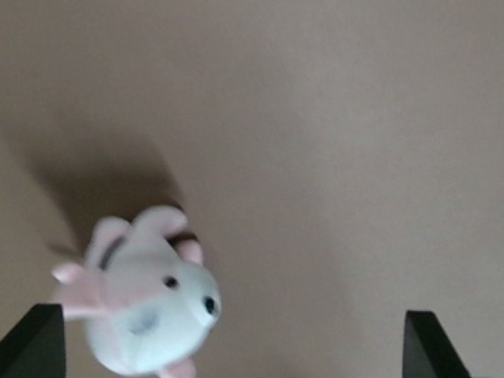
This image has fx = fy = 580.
The left-right offset of the pink toy with respect to the end effector is 0.088 m to the left.
